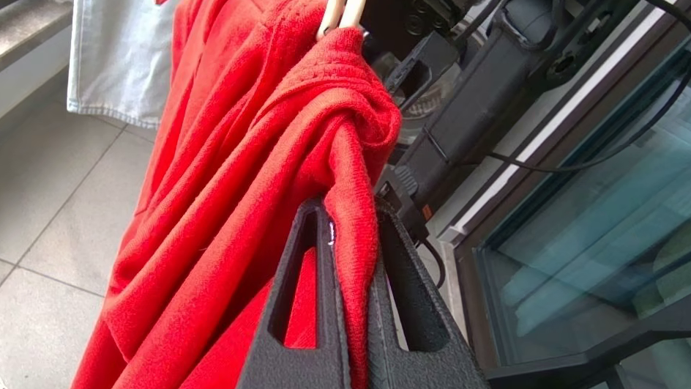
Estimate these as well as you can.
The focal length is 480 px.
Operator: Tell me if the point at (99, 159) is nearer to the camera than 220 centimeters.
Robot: Yep.
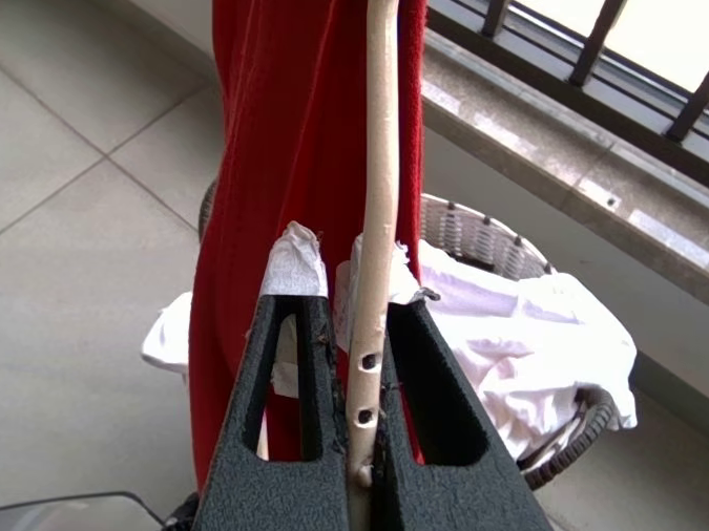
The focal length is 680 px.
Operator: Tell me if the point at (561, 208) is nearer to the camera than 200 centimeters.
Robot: Yep.
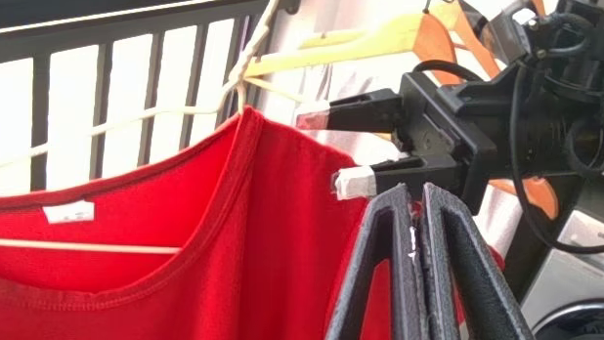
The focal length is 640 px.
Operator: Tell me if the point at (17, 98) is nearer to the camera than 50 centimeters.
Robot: Nope.
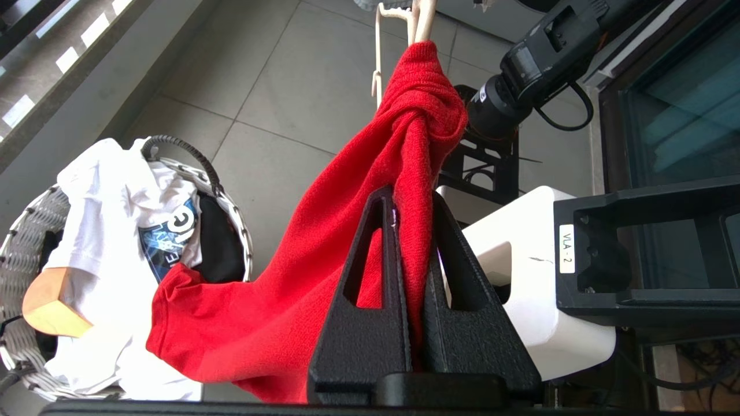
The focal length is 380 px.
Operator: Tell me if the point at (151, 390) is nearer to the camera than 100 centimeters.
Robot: Yep.
